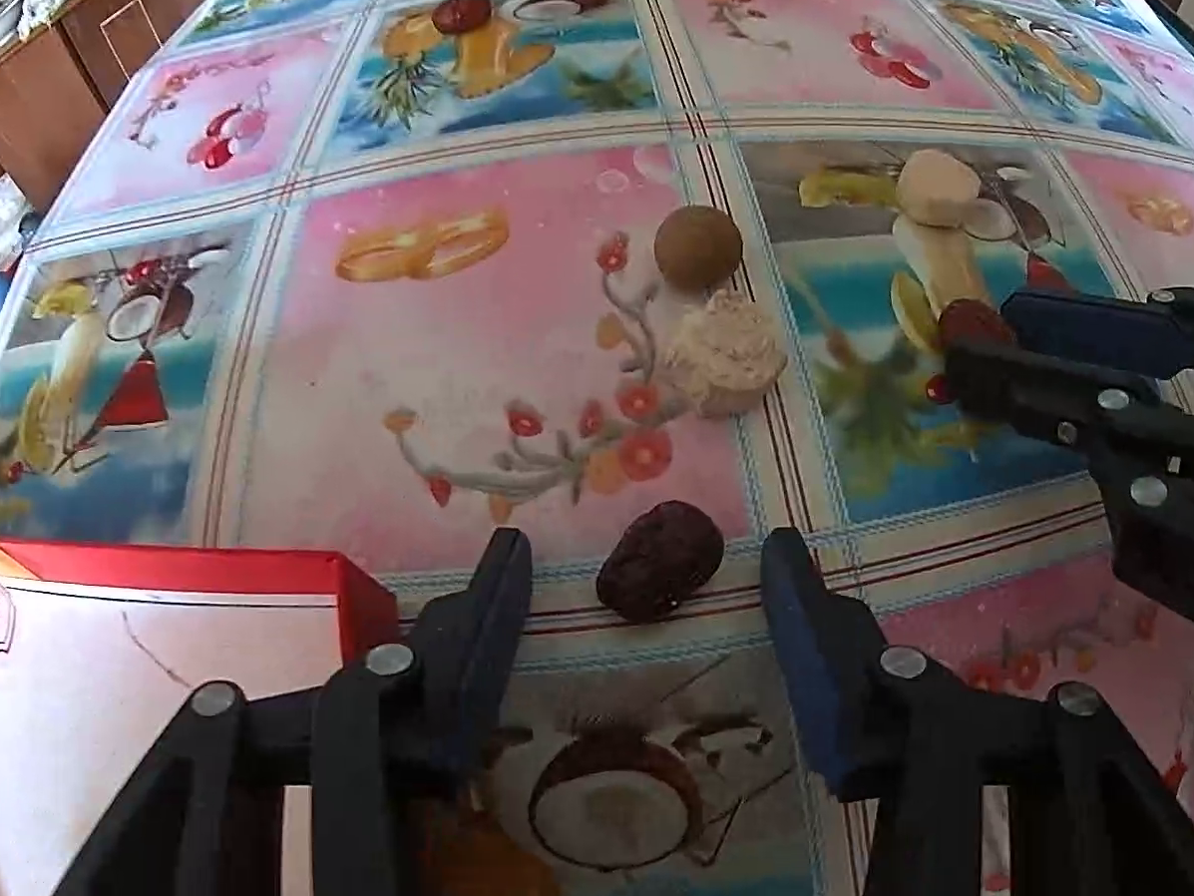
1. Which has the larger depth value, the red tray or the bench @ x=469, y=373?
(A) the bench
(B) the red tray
(A) the bench
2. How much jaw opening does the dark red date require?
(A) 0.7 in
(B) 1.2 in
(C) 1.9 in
(A) 0.7 in
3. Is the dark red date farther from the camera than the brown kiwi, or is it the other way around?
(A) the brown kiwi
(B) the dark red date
(A) the brown kiwi
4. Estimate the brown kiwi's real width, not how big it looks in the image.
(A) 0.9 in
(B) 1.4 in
(A) 0.9 in
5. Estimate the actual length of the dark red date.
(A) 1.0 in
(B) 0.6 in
(A) 1.0 in
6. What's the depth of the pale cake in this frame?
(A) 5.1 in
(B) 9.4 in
(A) 5.1 in
